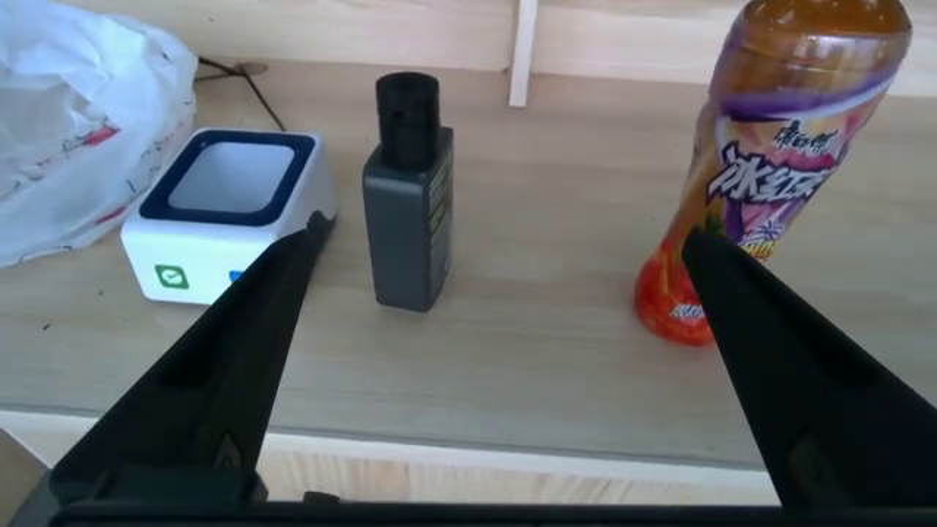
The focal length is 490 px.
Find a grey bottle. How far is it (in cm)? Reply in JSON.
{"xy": [407, 205], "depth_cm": 25.4}
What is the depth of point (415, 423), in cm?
26.1
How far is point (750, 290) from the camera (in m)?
0.098
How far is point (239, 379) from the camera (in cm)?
8.3
